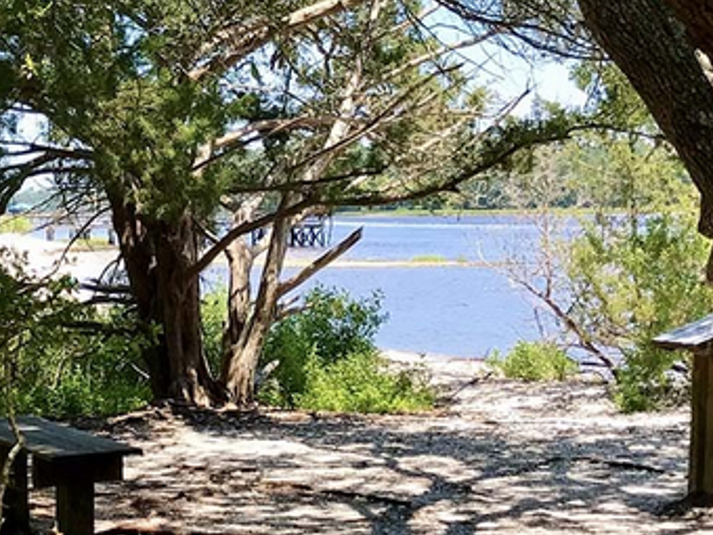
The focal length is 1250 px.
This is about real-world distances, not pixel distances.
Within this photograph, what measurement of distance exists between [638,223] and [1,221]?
9536 millimetres

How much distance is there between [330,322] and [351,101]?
14.2 ft

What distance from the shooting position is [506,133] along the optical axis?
375 inches

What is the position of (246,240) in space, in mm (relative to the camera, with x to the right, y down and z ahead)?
(-1132, -280, 12750)

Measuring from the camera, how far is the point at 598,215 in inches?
660

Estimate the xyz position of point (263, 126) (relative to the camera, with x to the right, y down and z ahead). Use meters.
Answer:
(-0.85, -1.28, 11.31)

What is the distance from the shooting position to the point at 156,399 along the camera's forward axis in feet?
37.6

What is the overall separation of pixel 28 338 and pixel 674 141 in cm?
223

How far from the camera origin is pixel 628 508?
7402 mm

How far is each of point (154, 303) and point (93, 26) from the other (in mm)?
5700

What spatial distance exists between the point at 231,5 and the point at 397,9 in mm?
4317

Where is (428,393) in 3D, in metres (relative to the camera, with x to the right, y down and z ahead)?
(0.77, 1.35, 13.49)

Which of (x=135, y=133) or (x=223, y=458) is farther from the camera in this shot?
(x=223, y=458)

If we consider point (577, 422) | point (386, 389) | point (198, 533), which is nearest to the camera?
point (198, 533)

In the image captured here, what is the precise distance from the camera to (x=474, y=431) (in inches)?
415

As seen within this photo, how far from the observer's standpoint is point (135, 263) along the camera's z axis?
36.8ft

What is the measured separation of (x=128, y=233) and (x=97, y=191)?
670 mm

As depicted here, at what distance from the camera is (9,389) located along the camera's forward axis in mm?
3063

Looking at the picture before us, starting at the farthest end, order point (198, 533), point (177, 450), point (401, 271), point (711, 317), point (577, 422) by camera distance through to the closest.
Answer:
1. point (401, 271)
2. point (577, 422)
3. point (177, 450)
4. point (711, 317)
5. point (198, 533)

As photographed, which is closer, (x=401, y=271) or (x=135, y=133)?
(x=135, y=133)

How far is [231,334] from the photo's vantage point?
1229cm

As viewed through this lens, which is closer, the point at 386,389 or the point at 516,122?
the point at 516,122

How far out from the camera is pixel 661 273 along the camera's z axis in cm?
1495
